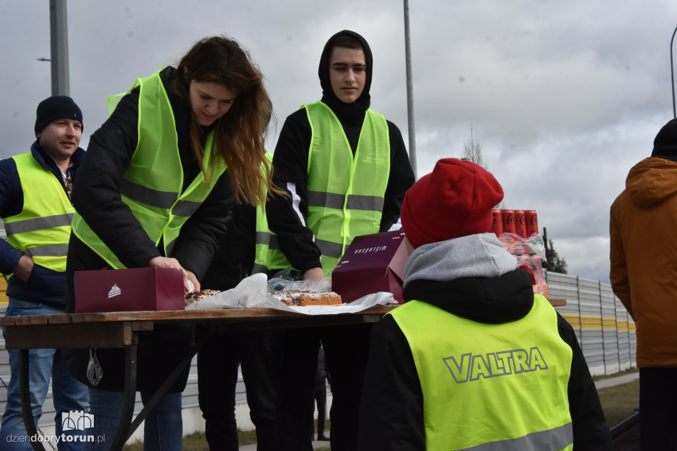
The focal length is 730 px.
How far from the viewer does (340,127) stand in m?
3.53

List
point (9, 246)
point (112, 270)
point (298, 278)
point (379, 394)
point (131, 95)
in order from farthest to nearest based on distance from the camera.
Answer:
point (9, 246), point (298, 278), point (131, 95), point (112, 270), point (379, 394)

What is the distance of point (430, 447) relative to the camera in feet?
5.54

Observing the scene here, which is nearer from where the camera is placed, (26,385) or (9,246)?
(26,385)

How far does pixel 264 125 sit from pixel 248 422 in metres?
4.64

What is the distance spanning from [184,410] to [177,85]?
4.64 metres

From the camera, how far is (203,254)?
3072 millimetres

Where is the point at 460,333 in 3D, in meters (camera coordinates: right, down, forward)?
(0.29, 0.26, 1.75)

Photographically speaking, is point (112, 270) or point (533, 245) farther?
point (533, 245)

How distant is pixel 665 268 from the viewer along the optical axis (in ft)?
12.2

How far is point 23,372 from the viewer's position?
2.64m

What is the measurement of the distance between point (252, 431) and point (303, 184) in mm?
4453

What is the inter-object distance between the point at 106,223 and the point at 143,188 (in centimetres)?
32

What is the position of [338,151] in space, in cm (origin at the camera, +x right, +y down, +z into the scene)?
(0, -35, 349)

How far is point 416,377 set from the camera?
5.57 feet

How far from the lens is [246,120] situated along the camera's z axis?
3.02 meters

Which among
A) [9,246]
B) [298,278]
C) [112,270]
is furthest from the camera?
[9,246]

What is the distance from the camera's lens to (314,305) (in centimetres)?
270

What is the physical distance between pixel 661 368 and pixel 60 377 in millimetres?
3302

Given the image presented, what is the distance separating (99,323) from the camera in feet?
7.35

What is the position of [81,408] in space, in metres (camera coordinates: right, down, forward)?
(-1.46, 1.04, 4.13)

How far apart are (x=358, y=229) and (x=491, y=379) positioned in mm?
1775

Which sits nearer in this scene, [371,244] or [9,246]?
[371,244]
